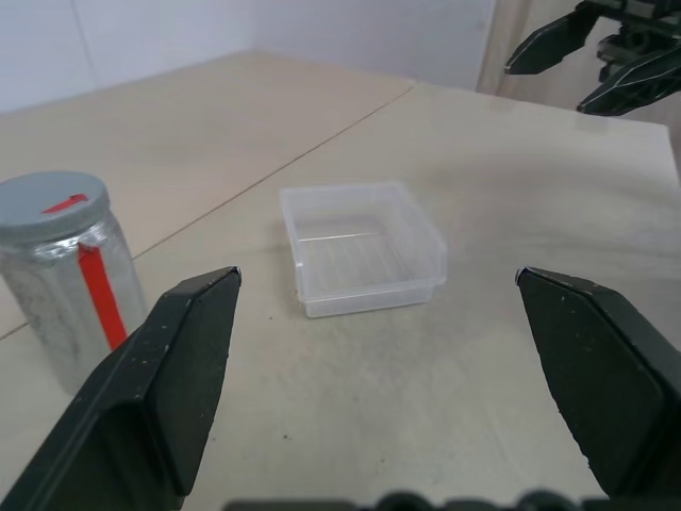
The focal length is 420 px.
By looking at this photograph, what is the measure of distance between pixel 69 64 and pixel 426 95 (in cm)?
53.7

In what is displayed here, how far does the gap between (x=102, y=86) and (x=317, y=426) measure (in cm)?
64.0

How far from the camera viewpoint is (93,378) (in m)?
0.061

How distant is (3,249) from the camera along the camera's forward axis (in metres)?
0.163

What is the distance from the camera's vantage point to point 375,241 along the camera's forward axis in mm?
344

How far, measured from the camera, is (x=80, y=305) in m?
0.186

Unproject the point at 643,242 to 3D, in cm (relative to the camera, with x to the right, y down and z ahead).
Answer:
(26.9, -1.4, 36.8)

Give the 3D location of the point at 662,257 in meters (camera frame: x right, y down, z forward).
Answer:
(0.272, 0.000, 0.351)

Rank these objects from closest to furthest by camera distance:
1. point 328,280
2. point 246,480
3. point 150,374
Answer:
point 150,374 → point 246,480 → point 328,280

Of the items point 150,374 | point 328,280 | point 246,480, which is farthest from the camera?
point 328,280

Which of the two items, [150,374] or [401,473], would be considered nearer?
[150,374]

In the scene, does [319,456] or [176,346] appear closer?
[176,346]

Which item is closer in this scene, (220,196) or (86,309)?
(86,309)

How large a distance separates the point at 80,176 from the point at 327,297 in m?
0.147

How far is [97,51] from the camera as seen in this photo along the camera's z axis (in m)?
0.601

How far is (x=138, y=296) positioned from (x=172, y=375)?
16.9cm

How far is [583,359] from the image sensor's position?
0.077 metres

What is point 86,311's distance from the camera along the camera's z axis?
0.189 metres

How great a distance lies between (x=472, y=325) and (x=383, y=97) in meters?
0.499

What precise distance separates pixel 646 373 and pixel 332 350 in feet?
0.654

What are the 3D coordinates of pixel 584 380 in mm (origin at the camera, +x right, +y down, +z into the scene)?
(45, 23, 76)

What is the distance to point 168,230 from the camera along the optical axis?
0.339 meters

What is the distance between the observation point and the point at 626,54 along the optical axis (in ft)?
0.844
